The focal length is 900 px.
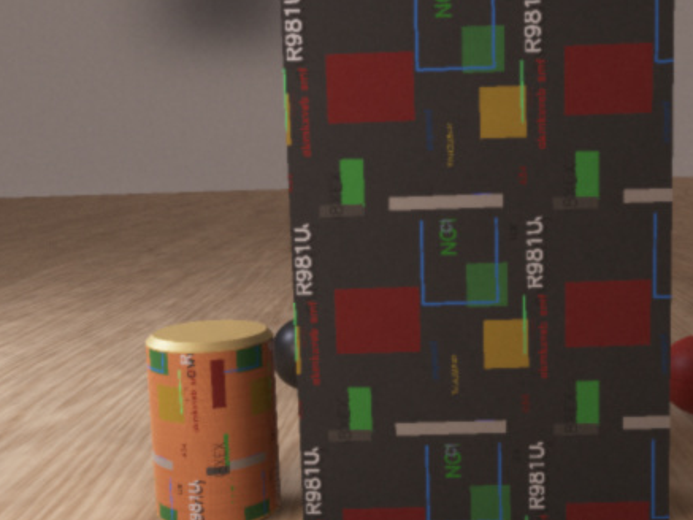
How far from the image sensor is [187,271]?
1.64 meters

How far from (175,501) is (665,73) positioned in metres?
0.35

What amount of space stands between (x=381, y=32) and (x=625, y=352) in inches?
8.47

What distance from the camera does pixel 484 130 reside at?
474mm

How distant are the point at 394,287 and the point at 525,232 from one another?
7.6 centimetres

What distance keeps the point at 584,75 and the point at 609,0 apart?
3.9cm

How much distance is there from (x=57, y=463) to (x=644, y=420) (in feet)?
1.31

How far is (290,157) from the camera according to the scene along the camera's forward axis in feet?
1.57

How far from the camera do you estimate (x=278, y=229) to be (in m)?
2.46

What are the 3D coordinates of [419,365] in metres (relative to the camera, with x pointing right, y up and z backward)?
(0.040, -0.057, -0.490)

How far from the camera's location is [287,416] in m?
0.73

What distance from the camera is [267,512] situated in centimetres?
52.2

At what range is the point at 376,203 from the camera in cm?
48.0

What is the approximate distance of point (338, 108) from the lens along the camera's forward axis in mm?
475

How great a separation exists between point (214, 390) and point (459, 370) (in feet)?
0.44

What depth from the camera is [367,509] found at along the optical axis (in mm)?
502

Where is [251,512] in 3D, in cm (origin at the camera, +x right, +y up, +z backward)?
(-5.4, -14.4, -51.3)

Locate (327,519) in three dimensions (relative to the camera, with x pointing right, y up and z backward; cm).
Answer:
(-1.1, -14.5, -50.3)
